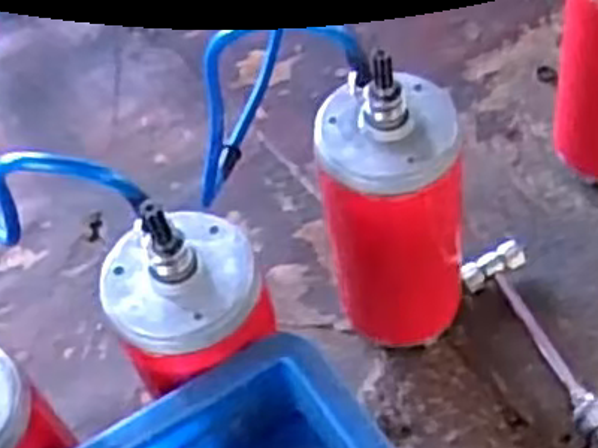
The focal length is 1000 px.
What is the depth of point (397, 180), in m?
0.526
